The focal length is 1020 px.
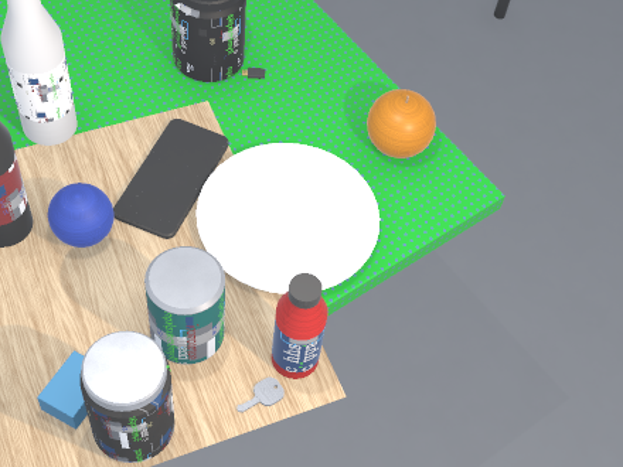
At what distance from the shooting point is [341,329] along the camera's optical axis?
6.306 feet

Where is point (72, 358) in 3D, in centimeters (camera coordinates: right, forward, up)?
(-22.8, 97.3, -12.0)

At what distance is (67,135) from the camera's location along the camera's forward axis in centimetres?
114.8

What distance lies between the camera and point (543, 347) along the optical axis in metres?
1.936

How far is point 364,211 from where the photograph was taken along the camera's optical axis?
1.118 metres

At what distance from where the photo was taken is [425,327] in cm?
193.9

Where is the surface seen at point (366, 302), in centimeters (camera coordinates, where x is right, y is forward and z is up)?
(10.6, 195.9, -13.3)

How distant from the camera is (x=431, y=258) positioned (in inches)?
79.87

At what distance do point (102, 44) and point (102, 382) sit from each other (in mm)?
527

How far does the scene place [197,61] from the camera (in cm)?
118.4

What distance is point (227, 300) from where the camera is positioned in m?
1.056

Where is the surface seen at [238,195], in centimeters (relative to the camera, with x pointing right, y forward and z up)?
(-8.0, 112.3, 4.1)

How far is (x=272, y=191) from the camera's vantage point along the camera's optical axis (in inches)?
44.60
